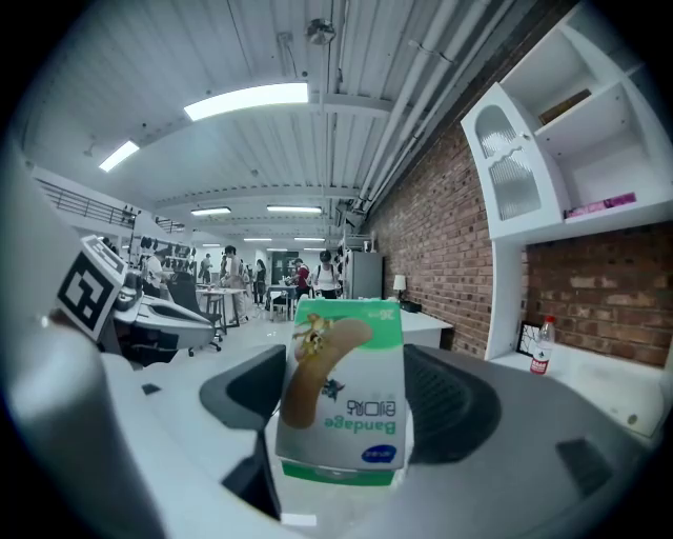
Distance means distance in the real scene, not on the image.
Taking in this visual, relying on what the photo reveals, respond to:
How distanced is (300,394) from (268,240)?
495.1cm

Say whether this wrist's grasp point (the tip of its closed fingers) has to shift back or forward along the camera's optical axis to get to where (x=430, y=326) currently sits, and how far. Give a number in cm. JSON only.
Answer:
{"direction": "forward", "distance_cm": 97.6}

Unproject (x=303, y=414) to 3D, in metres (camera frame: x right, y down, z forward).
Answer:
(-0.020, 0.076, 0.065)

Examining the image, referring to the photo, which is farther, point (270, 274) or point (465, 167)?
point (270, 274)

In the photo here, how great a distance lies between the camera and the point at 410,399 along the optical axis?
0.070 m

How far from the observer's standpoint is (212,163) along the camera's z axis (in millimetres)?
2084

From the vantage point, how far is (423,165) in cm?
144.5

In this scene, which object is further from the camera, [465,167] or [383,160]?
[383,160]

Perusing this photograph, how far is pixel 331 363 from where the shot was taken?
7.9 cm

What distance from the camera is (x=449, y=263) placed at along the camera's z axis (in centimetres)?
116.0

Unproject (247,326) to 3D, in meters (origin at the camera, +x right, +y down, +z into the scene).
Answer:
(-2.028, 1.250, 3.071)

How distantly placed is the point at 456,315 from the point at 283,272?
4.317 meters

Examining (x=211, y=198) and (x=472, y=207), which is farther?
(x=211, y=198)

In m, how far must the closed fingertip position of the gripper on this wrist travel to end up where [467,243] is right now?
1.279

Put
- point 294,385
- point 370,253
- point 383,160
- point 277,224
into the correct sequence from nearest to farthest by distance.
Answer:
1. point 294,385
2. point 383,160
3. point 370,253
4. point 277,224

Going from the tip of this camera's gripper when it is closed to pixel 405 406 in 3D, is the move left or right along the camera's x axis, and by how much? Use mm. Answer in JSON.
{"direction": "right", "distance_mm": 41}

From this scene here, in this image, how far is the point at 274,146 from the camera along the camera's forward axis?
1954 mm

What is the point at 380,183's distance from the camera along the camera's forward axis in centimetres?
227.3

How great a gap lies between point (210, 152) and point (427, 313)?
12.465 ft

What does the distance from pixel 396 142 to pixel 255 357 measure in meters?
2.098

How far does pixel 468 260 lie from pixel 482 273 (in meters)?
0.154

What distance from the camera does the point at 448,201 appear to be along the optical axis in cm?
113.6

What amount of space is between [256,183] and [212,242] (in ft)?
8.793

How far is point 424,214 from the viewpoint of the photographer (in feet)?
4.998

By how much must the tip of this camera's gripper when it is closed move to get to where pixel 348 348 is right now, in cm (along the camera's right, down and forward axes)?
(1.1, -0.9, -2.4)

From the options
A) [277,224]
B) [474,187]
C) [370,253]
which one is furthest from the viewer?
[277,224]

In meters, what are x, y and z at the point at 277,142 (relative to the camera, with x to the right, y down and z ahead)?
(-0.929, -1.848, 1.869)
